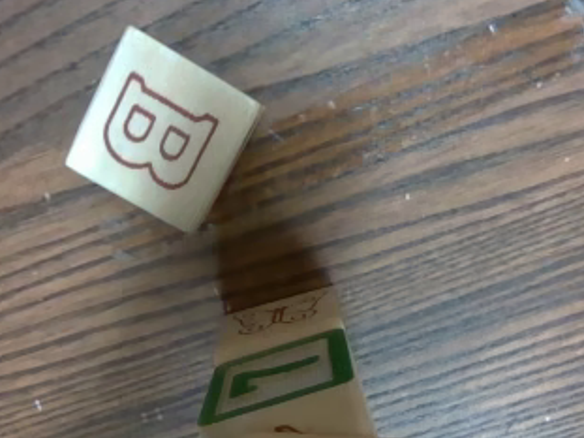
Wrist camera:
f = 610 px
Test: the cream lettered wooden cube at (171,119) width greater than 19 mm? Yes or no? -> yes
